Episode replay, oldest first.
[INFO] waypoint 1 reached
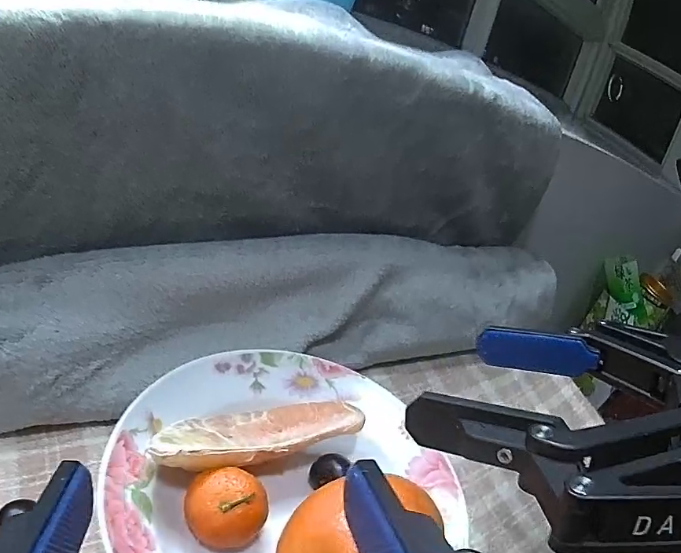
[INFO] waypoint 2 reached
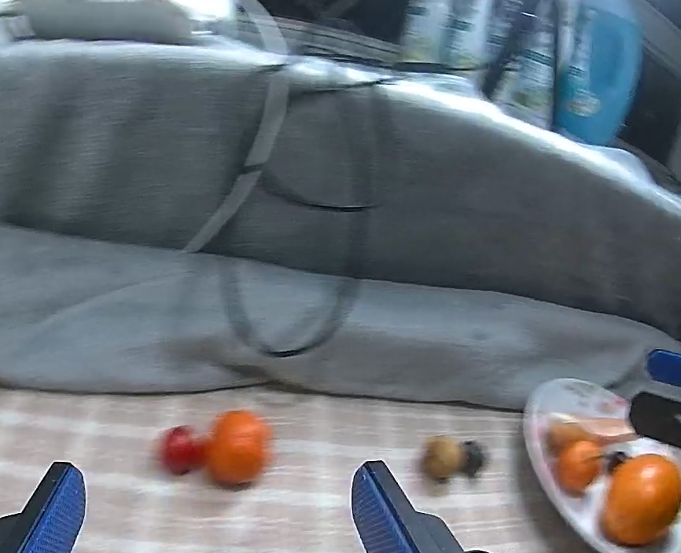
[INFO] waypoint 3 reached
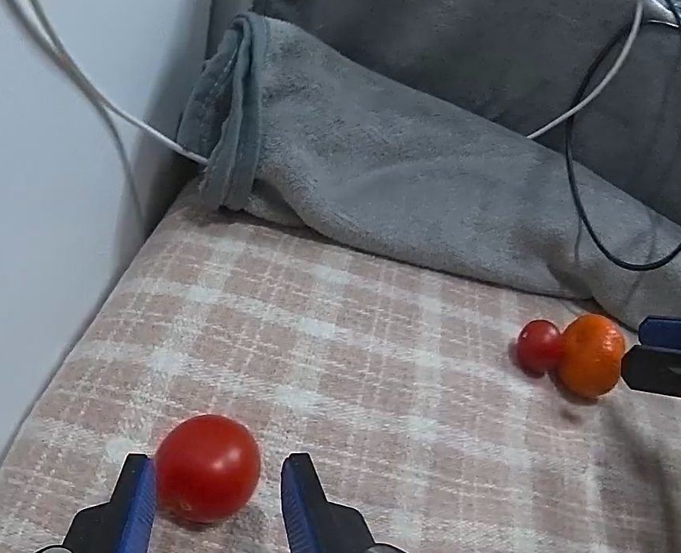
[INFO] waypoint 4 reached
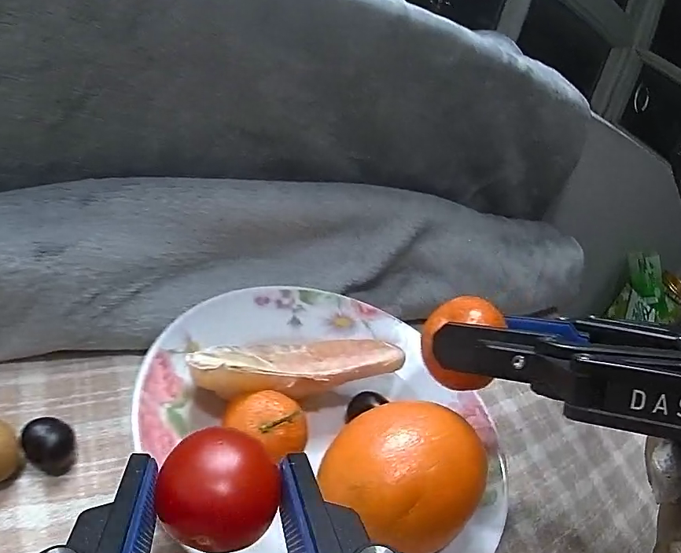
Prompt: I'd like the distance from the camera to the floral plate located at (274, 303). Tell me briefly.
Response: Around 10.2 in.

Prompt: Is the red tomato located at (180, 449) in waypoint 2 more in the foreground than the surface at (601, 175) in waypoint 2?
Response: yes

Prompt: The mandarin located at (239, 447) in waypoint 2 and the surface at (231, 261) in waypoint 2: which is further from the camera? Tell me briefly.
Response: The farther one is the surface at (231, 261) in waypoint 2.

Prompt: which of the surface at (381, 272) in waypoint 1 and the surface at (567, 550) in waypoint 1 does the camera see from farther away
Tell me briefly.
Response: The surface at (381, 272) in waypoint 1, it's more distant.

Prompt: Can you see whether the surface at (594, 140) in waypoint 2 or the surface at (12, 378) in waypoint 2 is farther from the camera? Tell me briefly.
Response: I think the surface at (594, 140) in waypoint 2.

